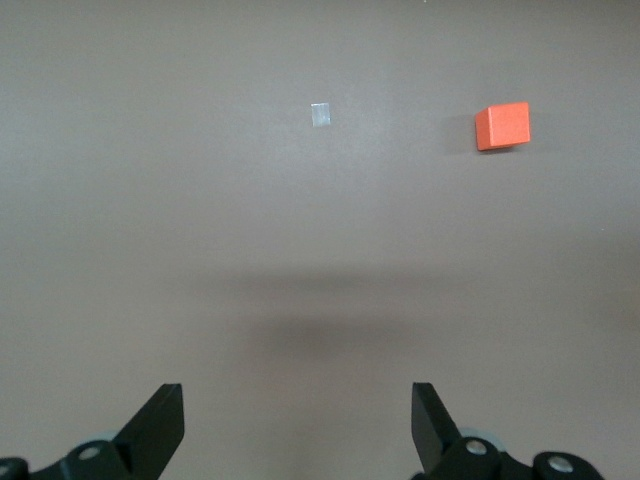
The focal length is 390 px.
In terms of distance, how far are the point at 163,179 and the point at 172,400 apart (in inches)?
18.54

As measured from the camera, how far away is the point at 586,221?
535mm

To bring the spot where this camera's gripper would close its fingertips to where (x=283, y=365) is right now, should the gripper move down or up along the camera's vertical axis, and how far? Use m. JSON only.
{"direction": "down", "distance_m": 0.120}

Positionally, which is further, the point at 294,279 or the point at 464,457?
the point at 294,279

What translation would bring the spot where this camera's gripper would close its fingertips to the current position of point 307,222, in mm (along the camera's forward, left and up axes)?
(387, 12, 93)

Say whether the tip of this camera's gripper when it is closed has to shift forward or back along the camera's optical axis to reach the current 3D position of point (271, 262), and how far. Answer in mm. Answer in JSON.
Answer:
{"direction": "forward", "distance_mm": 397}

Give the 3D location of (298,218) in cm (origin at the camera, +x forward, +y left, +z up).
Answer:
(55.1, 3.5, 3.7)

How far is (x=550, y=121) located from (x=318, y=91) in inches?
12.46

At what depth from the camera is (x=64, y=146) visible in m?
0.550

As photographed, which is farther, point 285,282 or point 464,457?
point 285,282

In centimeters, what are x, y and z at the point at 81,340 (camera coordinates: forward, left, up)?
(58.9, 37.1, -14.7)

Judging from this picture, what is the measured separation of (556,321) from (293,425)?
420mm

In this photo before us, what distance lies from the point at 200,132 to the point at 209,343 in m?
0.308

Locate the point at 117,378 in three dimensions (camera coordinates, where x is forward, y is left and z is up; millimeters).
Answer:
(595, 318, -208)

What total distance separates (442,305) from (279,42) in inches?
16.95

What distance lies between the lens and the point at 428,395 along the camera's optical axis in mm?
134

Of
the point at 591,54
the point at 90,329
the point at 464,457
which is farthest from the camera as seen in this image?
the point at 90,329

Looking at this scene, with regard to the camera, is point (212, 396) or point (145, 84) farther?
point (212, 396)

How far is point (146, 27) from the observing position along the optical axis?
0.524 m

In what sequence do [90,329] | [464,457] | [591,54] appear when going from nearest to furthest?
1. [464,457]
2. [591,54]
3. [90,329]

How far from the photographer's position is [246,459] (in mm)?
605

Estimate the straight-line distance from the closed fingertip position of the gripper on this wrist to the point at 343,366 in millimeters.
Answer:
433

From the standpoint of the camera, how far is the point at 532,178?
53.1 centimetres

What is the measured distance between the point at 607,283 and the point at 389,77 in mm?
422

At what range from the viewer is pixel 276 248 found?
21.98 inches

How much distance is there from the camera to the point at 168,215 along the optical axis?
558 millimetres

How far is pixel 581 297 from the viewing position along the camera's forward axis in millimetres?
550
